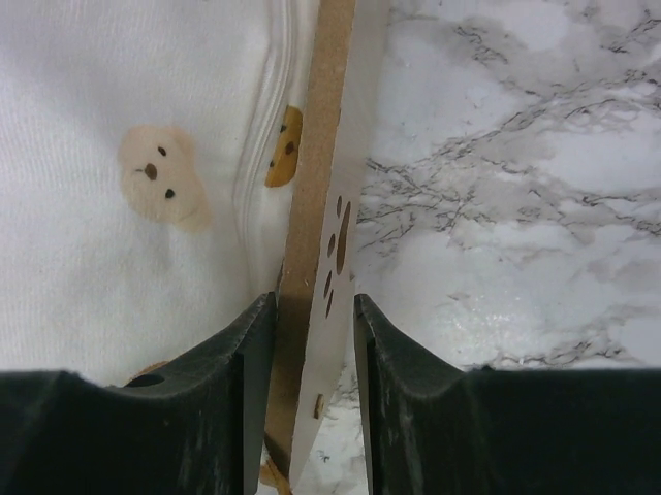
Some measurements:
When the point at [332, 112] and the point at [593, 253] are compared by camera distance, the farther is the point at [593, 253].
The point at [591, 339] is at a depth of 0.265 metres.
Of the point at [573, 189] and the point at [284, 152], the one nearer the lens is the point at [284, 152].
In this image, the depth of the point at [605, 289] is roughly 0.261 metres.
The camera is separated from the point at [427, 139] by 0.272 metres.
